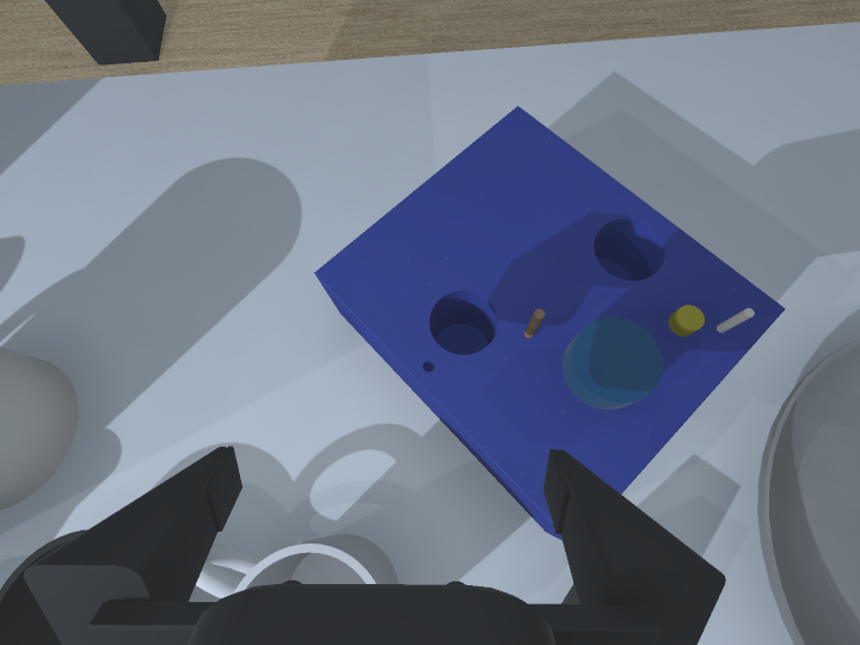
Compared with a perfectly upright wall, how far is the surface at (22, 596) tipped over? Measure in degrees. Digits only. 9
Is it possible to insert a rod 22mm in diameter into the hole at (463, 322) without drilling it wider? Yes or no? Yes
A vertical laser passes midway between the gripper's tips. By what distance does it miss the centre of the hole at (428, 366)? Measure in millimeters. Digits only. 51
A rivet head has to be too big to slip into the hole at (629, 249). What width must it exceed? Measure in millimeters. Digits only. 37
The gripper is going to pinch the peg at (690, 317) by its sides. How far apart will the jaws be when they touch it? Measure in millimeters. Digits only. 13
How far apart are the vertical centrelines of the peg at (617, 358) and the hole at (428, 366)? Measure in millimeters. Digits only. 86
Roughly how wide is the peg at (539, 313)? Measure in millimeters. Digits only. 5
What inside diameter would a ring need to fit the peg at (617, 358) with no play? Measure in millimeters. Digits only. 40
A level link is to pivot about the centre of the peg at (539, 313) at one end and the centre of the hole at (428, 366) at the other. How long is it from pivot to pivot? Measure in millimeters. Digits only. 53
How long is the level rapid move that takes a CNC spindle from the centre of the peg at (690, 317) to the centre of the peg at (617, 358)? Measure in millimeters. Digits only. 47
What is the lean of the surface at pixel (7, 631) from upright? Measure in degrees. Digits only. 8
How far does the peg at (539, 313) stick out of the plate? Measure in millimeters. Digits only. 29
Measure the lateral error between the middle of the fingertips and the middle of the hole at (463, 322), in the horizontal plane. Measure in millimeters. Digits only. 78
